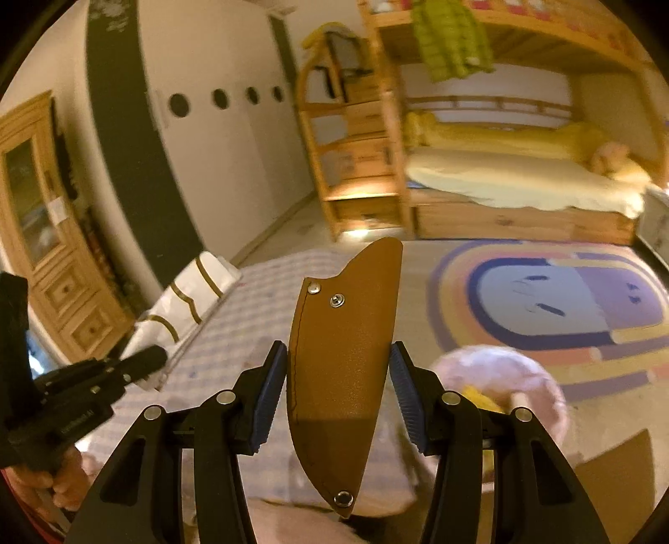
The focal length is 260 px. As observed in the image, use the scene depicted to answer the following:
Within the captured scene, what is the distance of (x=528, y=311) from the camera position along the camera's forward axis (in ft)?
2.451

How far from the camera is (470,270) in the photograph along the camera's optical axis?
1.020 meters

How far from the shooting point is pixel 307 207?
2.265 m

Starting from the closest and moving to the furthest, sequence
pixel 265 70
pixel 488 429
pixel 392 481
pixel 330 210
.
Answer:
pixel 488 429 → pixel 392 481 → pixel 330 210 → pixel 265 70

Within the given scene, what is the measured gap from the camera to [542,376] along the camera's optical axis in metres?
0.317

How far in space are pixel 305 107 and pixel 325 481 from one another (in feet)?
4.742

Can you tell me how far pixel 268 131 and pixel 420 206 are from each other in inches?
55.30

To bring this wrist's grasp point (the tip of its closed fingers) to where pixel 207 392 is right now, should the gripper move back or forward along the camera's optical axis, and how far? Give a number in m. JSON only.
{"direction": "forward", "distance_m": 0.153}

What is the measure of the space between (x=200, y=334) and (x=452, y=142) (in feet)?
6.818

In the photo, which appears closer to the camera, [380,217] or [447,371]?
[447,371]

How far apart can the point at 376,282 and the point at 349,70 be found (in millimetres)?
2225

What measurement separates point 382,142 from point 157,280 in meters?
1.491

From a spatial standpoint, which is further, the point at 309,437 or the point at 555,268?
the point at 555,268

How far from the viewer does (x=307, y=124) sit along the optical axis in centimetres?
114.2

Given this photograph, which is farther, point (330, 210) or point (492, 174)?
point (330, 210)

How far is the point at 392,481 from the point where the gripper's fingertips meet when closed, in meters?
0.227

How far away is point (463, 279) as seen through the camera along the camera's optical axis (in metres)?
0.982

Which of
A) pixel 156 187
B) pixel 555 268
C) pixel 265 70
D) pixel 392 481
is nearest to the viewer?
pixel 392 481

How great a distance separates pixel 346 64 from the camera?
4.849 ft

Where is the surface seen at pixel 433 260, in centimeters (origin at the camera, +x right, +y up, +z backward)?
(45.0, 11.8, -114.9)

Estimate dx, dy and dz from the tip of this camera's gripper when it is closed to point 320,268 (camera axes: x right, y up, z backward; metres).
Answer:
(-0.032, 0.067, -0.351)

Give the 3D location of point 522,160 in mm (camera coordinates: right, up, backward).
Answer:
(1219, 825, -1225)

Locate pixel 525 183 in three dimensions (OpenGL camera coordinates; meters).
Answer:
(0.901, 0.485, -0.920)

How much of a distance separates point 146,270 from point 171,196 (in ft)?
1.322

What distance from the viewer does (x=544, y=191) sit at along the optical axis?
2.913 ft

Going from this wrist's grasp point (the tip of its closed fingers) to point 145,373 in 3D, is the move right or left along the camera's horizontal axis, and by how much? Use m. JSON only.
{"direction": "left", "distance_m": 0.126}

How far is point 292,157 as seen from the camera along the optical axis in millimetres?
2104
